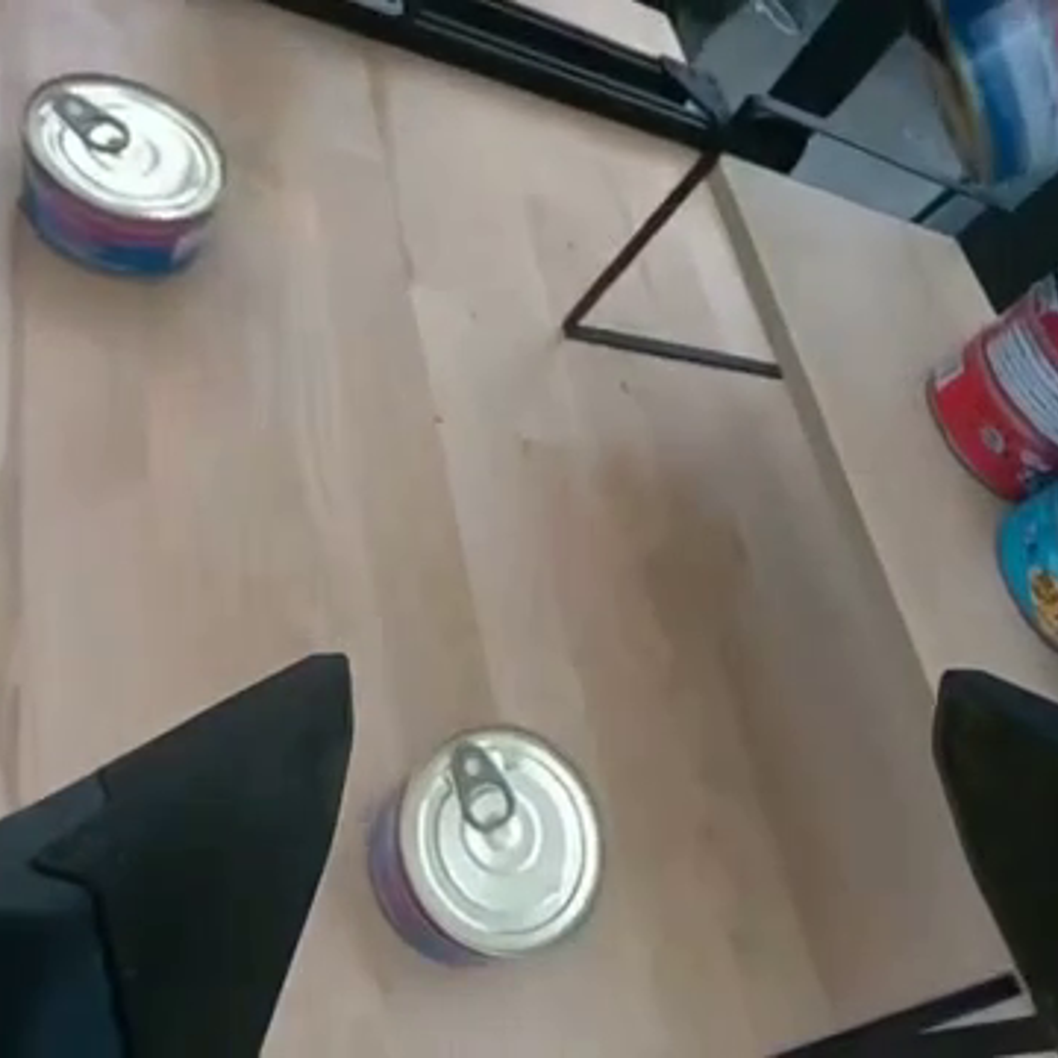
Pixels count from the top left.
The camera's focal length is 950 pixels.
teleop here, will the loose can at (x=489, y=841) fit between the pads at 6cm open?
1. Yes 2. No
2. No
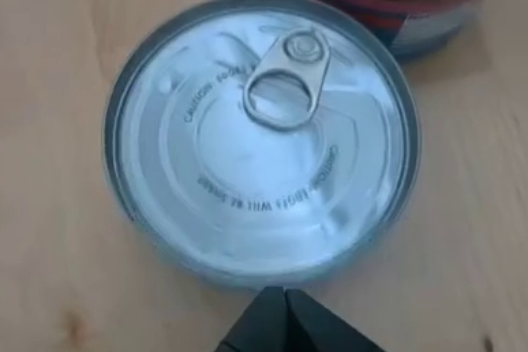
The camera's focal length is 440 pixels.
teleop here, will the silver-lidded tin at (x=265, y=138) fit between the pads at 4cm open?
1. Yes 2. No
2. No
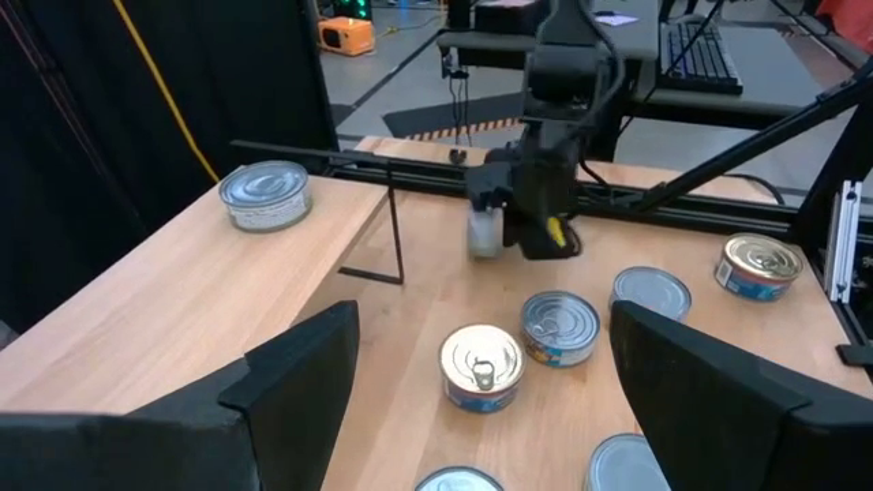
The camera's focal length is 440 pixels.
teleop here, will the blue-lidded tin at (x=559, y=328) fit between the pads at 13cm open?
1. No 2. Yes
2. Yes
